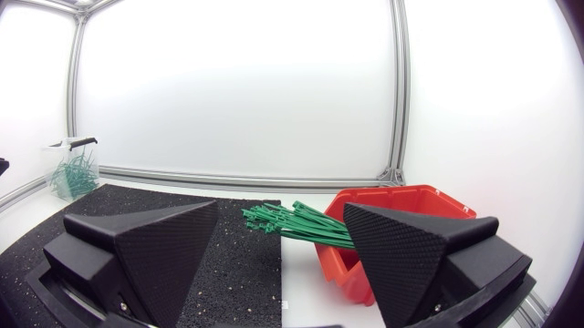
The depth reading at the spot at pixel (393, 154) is 59.8 centimeters.
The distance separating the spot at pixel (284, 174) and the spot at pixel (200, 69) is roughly 42.1 centimeters.
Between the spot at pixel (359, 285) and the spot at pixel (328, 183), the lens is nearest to the spot at pixel (359, 285).
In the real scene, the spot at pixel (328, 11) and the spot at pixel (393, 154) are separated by 50.1 centimeters, point to point.
